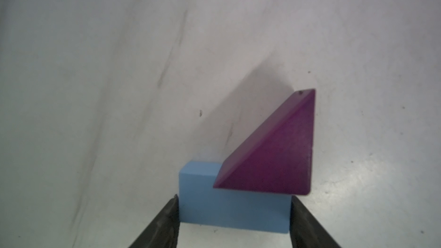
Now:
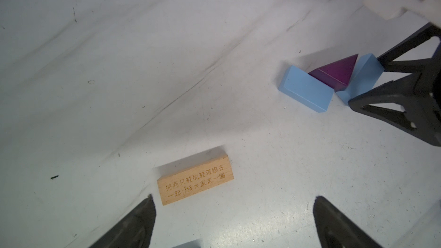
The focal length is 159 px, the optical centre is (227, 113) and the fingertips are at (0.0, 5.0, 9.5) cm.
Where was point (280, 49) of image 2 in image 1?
[162, 129]
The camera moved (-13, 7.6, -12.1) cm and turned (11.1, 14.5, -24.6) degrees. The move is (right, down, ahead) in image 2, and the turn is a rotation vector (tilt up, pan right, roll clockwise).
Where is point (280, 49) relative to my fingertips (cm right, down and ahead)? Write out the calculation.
Same point in image 1: (162, 129)
Lens distortion: small
Without the rotation = (162, 129) rotated by (-11.1, -14.5, 24.6) degrees = (99, 121)
Disparity in x = 99 - 280 = -181 px
Pixels from centre = 99 - 227 = -128 px
Depth = (focal length × move right - pixels from centre × move ahead) / disparity = (159 × (-13) - (-128) × (-12.1)) / (-181) = (-2067 - 1548.8) / (-181) = -3615.8 / (-181) = 20.0 cm
Right of the camera ≈ 6.6 cm
Down from the camera ≈ -7.5 cm
From the fingertips = (right, down, depth) - fingertips = (6.6, -7.5, 20.0) - (0.0, 5.0, 9.5) = (6.6, -12.5, 10.5) cm
Between the fingers? no
